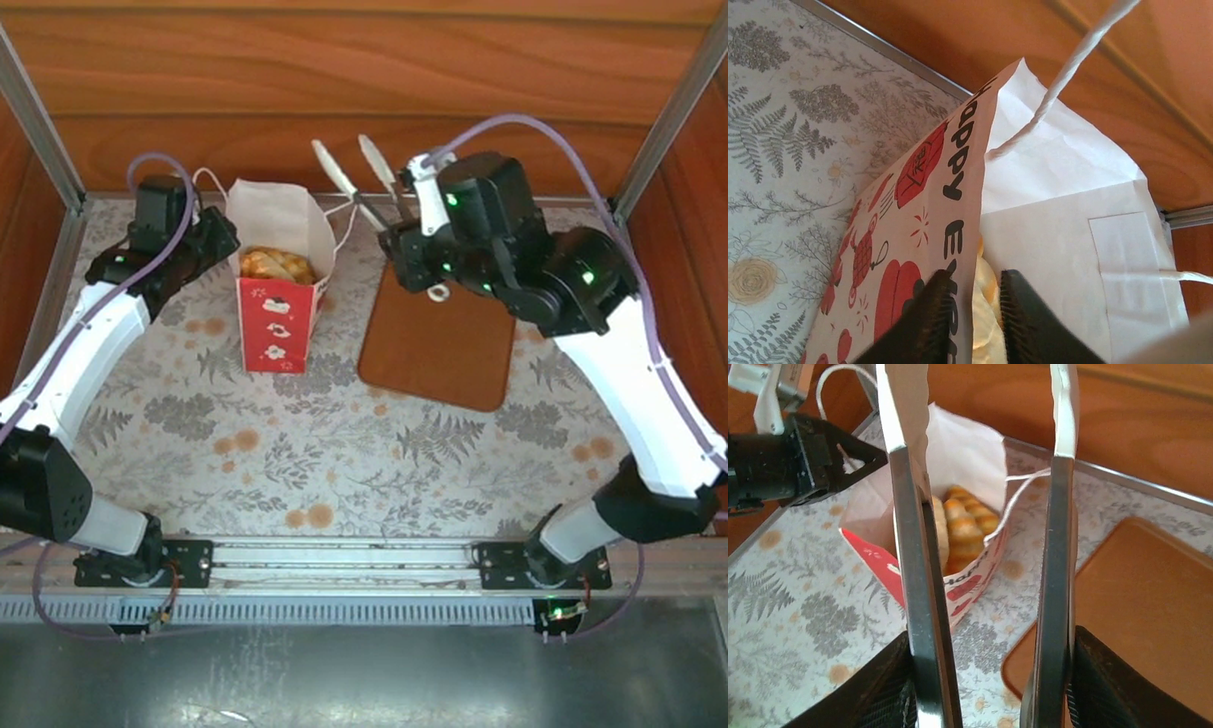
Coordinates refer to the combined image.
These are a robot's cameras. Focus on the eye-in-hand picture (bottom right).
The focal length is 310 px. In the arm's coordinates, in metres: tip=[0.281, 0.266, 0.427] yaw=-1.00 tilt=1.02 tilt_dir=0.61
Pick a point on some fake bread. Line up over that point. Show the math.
Fake bread: pixel (965, 523)
Spot straight below the gripper: (1013, 711)
Error right in the picture: about -0.051 m
Error up in the picture: about 0.217 m
Picture right, in the arm's axes = (cos(yaw), sin(yaw)) = (cos(-1.00), sin(-1.00)) = (0.540, -0.841)
Picture up, in the arm's axes = (-sin(yaw), cos(yaw)) = (0.841, 0.540)
Move = error right * picture right + error up * picture up = -0.051 * (0.540, -0.841) + 0.217 * (0.841, 0.540) = (0.155, 0.160) m
New position = tip + move = (0.281, 0.266) + (0.155, 0.160) = (0.436, 0.426) m
Length of the move = sqrt(0.155^2 + 0.160^2) = 0.223 m
Already lined up (within 0.02 m)? 0.223 >= 0.02, so no
